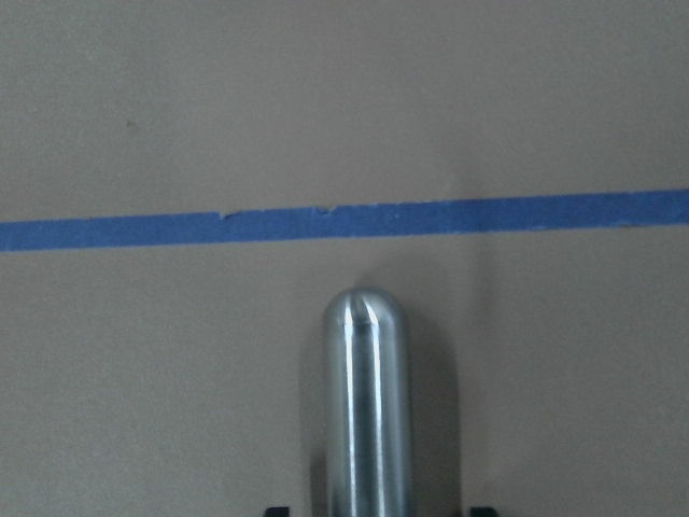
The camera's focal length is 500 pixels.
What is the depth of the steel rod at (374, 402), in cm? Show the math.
Physical span: about 2.3 cm
Endpoints: (329, 403), (409, 402)
Span in the image = sqrt((409 - 329)^2 + (403 - 402)^2) = 80 px
Depth = focal length * physical span / span in the image = 500 * 2.3 / 80 = 14.4 cm
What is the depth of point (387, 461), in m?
0.14
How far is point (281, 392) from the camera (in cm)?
15.9
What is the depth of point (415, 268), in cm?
15.0
